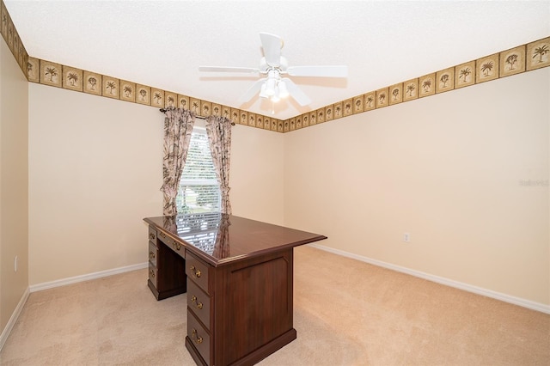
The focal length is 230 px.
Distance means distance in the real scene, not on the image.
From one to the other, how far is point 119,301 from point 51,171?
1.71 meters

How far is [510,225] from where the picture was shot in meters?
2.38

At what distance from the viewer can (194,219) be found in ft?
8.43

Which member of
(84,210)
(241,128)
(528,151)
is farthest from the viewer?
(241,128)

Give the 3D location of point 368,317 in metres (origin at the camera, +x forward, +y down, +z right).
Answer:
(2.11, 1.23, 0.85)

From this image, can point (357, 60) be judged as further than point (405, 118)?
No

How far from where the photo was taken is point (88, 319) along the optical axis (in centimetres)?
204

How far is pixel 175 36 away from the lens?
84.0 inches

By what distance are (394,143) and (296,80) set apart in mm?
1621

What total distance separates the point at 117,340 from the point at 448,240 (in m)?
3.50

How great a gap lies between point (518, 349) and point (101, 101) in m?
4.80

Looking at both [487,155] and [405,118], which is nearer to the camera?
[487,155]

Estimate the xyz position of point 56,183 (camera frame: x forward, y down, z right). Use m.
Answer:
(2.69, 0.01, -2.56)

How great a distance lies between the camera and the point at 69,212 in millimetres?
2770

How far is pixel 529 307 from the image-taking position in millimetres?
2258

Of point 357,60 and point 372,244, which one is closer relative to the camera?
point 357,60

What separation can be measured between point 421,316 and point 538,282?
1243 mm

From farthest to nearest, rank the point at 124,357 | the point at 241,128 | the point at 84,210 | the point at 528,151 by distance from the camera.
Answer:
the point at 241,128 > the point at 84,210 > the point at 528,151 > the point at 124,357

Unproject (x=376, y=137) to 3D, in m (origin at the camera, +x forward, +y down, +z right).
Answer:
(3.46, -0.69, 1.53)

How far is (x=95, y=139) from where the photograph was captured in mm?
2926

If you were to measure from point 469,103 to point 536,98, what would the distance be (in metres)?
0.51

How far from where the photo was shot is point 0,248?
5.72ft

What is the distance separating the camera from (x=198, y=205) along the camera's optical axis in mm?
3838
